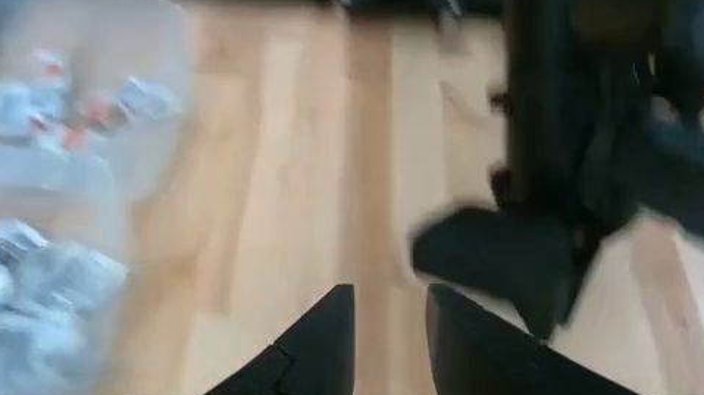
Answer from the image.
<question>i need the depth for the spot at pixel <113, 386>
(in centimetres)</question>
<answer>The camera sees the spot at pixel <113, 386> at a depth of 28.2 cm.</answer>
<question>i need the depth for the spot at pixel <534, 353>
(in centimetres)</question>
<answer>The camera sees the spot at pixel <534, 353> at a depth of 7.1 cm.</answer>
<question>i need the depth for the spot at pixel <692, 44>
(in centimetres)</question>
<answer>The camera sees the spot at pixel <692, 44> at a depth of 13.4 cm.</answer>
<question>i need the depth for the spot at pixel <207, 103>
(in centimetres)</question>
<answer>The camera sees the spot at pixel <207, 103> at a depth of 41.0 cm.</answer>
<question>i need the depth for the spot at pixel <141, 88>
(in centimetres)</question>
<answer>The camera sees the spot at pixel <141, 88> at a depth of 40.4 cm.</answer>
